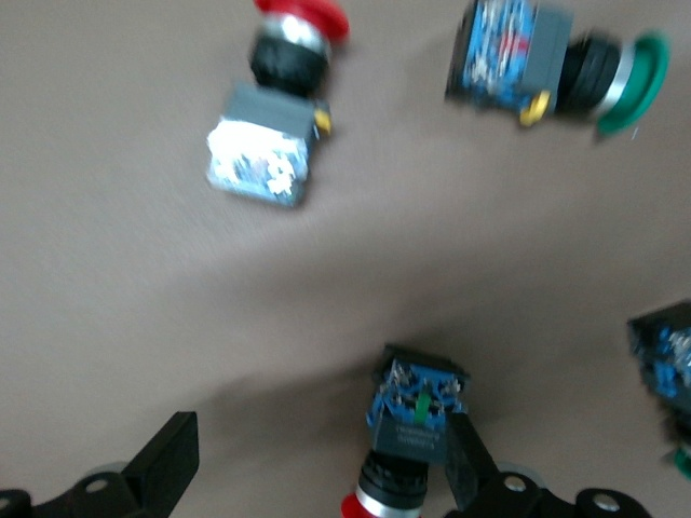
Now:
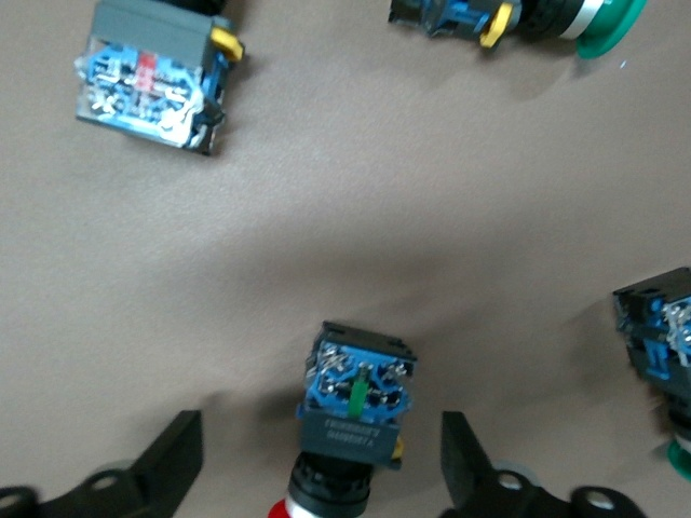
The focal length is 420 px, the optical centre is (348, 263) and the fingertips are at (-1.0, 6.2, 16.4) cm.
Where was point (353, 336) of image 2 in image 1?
[418, 356]
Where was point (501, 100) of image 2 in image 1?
[535, 164]
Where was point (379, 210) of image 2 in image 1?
[431, 250]
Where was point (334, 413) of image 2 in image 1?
[403, 420]
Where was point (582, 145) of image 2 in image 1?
[602, 199]
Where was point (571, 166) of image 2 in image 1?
[592, 216]
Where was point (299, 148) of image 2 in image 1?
[367, 199]
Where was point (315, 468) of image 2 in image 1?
[384, 466]
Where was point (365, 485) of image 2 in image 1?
[425, 480]
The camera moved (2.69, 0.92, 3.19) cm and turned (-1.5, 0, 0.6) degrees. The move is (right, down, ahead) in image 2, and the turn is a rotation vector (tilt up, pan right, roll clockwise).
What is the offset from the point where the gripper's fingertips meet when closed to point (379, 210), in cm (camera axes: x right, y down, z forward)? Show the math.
Match in image 1: (431, 250)
Lens distortion: small
Corrected for the turn = (431, 250) rotated by (1.5, 0, -0.6) degrees = (431, 238)
Shift in x = 431 - 379 = 52 px
Pixels from centre = 431 - 348 = 83 px
Depth = (focal length * move right - pixels from centre * move ahead) / shift = (420 * 2.69 - 83 * 3.19) / 52 = (1129.8 - 264.77) / 52 = 865.03 / 52 = 16.6 cm
Right of the camera = (x - centre x) * depth / focal length = (379 - 348) * 16.6 / 420 = 1.2 cm
Down from the camera = (y - centre y) * depth / focal length = (210 - 263) * 16.6 / 420 = -2.1 cm
Offset = (right, down, depth) - fingertips = (1.2, -2.1, 16.6) - (-1.0, 6.2, 16.4) = (2.2, -8.3, 0.2) cm
Between the fingers? no
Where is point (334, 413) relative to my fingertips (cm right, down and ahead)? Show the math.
Match in image 1: (403, 420)
Lens distortion: small
Corrected for the turn = (403, 420) rotated by (1.5, 0, -0.6) degrees = (404, 407)
Shift in x = 404 - 334 = 70 px
Pixels from centre = 404 - 348 = 56 px
Depth = (focal length * move right - pixels from centre * move ahead) / shift = (420 * 2.69 - 56 * 3.19) / 70 = (1129.8 - 178.64) / 70 = 951.16 / 70 = 13.6 cm
Right of the camera = (x - centre x) * depth / focal length = (334 - 348) * 13.6 / 420 = -0.5 cm
Down from the camera = (y - centre y) * depth / focal length = (413 - 263) * 13.6 / 420 = 4.9 cm
Offset = (right, down, depth) - fingertips = (-0.5, 4.9, 13.6) - (-1.0, 6.2, 16.4) = (0.5, -1.3, -2.8) cm
Between the fingers? maybe
